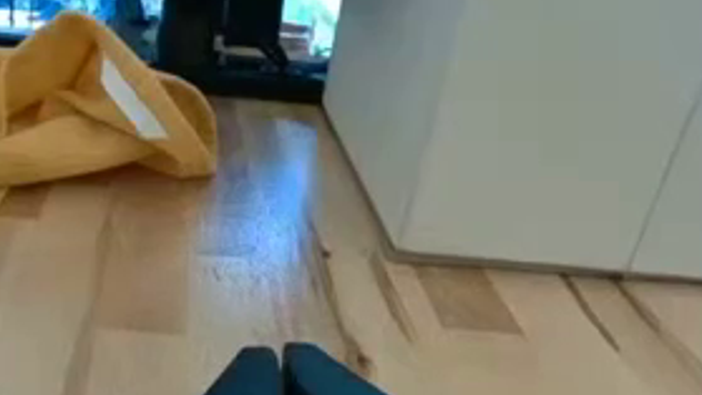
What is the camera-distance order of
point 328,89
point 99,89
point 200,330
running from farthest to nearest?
point 328,89
point 99,89
point 200,330

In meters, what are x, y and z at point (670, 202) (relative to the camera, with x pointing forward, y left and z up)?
(0.450, -0.156, -0.003)

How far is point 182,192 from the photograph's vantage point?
460mm

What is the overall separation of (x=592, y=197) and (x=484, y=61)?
3.78 inches

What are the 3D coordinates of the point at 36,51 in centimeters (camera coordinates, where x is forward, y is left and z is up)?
(42.9, 17.3, 8.1)

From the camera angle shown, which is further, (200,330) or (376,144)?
(376,144)

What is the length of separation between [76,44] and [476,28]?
0.689 feet

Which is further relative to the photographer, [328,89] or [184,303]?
[328,89]

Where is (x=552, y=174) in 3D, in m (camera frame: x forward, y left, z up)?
(0.431, -0.096, 0.011)

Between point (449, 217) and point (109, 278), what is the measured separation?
0.177m

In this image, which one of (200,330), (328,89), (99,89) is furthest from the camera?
(328,89)

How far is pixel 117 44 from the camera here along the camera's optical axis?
43.4 cm

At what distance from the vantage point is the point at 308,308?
1.260 feet

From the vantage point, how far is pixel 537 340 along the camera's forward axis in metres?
0.406

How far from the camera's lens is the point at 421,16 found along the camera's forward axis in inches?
17.33

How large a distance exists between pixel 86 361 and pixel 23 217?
122 millimetres

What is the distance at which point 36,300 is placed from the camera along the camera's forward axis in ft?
1.119

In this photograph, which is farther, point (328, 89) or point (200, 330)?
point (328, 89)

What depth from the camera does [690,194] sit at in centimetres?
44.8

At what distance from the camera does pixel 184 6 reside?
2.122ft

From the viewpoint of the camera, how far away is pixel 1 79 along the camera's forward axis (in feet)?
1.385

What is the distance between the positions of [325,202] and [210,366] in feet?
0.586

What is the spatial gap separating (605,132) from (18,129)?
0.997ft
